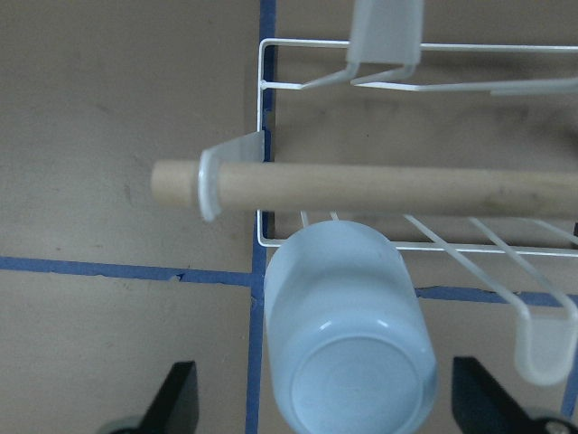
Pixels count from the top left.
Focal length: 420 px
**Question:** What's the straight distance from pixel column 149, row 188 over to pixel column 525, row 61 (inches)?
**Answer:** Roughly 10.2 inches

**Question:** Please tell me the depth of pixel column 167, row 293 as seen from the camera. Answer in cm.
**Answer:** Roughly 30.7 centimetres

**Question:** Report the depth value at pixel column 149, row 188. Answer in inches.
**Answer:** Roughly 11.5 inches

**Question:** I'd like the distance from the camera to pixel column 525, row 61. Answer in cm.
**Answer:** Roughly 26.3 centimetres

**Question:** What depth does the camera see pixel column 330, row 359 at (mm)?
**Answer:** Roughly 140 millimetres

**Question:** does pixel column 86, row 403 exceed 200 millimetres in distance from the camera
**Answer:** Yes

